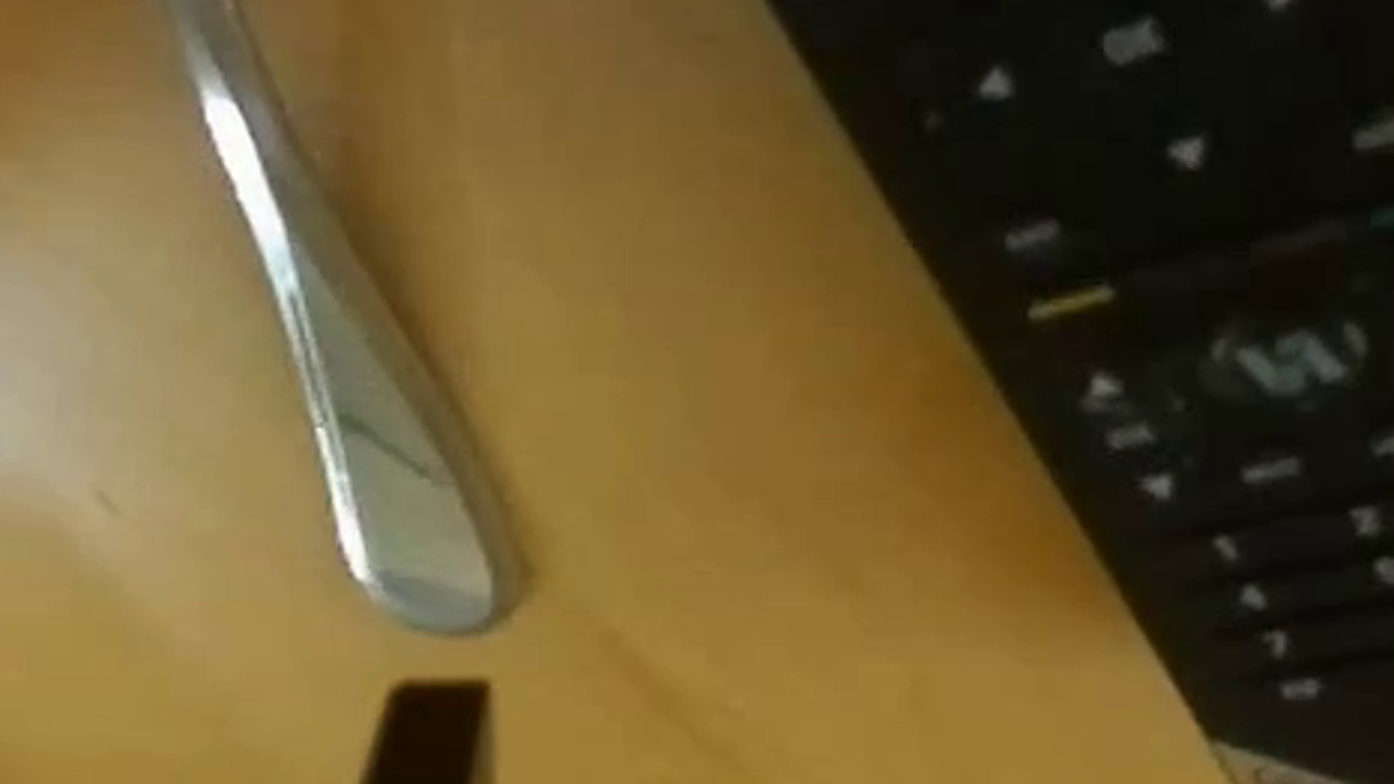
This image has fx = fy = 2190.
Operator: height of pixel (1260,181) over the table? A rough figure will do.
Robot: 2 cm.
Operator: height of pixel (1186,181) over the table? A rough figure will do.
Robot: 2 cm.
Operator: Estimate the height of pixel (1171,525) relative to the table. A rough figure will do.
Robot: 2 cm.
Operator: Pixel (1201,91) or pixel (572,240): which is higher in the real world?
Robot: Pixel (1201,91).
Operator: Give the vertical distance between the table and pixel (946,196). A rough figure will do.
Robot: 2 cm.
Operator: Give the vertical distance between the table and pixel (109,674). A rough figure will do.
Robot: 0 cm.
